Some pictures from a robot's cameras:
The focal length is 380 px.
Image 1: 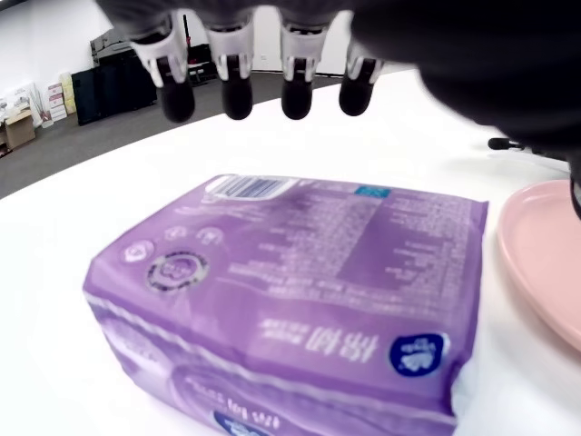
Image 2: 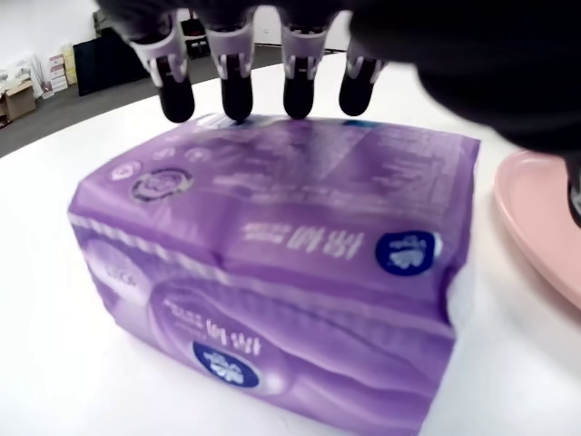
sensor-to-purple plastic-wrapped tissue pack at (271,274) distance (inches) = 3.4
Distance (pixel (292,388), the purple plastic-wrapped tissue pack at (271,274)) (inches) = 1.8
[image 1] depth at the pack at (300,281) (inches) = 4.3
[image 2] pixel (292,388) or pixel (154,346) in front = pixel (292,388)
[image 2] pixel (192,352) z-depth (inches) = 5.2
